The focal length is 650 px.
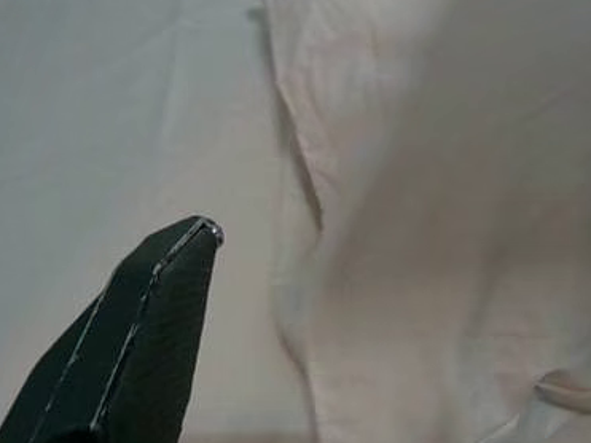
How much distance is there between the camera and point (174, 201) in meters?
0.467

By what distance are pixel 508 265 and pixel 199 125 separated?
11.32 inches

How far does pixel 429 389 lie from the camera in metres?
0.261

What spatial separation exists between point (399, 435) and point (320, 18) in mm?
242

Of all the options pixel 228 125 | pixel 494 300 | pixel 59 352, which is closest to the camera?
pixel 59 352

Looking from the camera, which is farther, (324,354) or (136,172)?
(136,172)

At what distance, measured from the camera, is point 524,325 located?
25.1 cm

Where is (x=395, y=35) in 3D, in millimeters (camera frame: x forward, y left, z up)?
(335, -53, 99)

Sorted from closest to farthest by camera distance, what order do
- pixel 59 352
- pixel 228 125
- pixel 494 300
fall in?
pixel 59 352 → pixel 494 300 → pixel 228 125

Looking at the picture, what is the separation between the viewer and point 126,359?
78mm

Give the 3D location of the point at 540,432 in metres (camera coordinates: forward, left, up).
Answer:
(0.244, -0.093, -0.080)

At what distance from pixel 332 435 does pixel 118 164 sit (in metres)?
0.302

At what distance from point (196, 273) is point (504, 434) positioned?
0.188 meters

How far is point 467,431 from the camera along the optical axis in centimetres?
25.5

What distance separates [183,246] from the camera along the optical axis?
10.1 cm

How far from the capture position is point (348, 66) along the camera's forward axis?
0.350 meters

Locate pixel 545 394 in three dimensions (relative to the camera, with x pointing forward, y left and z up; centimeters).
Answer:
(24.1, -9.4, -6.5)

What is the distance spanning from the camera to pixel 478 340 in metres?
0.258

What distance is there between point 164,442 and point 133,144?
1.478ft

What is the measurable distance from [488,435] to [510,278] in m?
0.061

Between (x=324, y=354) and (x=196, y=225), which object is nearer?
(x=196, y=225)

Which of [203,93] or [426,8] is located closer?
[426,8]

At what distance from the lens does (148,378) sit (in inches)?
3.30
